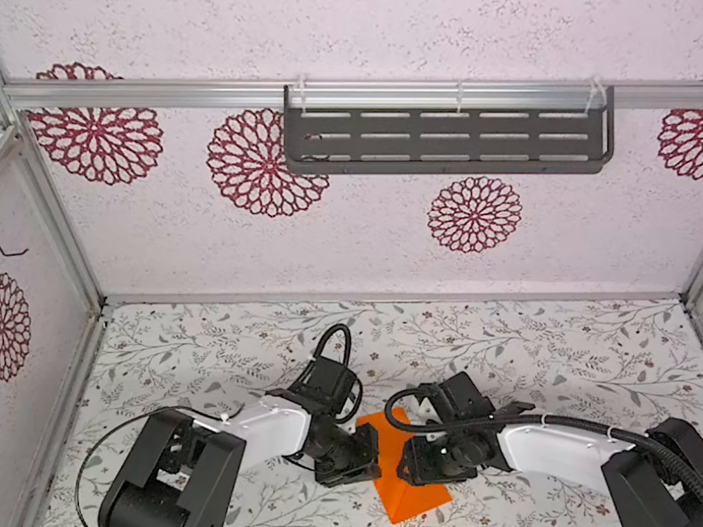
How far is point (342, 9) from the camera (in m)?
0.87
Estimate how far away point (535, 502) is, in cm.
96.3
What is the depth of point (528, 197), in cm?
112.1
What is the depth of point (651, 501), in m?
0.53
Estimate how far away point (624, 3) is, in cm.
87.0
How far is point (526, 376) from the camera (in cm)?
111.8
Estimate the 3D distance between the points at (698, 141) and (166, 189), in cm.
89.3
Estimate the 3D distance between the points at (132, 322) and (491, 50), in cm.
78.9
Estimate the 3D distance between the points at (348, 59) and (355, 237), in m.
0.33
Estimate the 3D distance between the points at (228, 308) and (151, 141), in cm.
33.4
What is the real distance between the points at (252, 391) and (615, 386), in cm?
63.6
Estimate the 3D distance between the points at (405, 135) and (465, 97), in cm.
10.4
